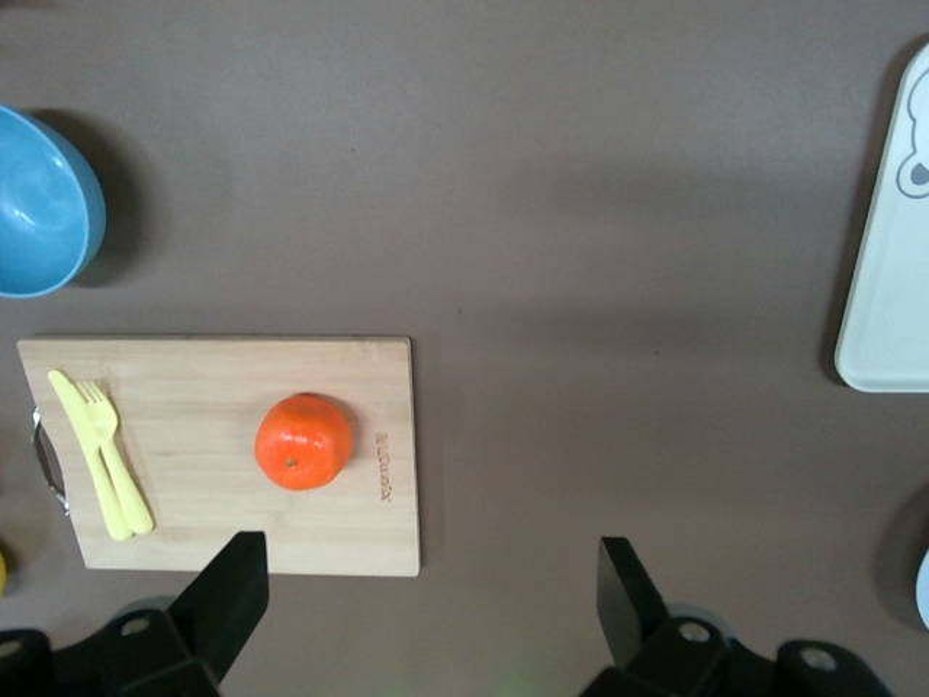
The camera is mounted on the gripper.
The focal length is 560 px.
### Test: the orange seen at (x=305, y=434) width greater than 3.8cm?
yes

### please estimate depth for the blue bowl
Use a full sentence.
The blue bowl appears at a camera distance of 42.7cm.

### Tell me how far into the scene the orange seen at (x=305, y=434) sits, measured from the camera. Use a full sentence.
The distance from the camera to the orange seen at (x=305, y=434) is 43.0cm.

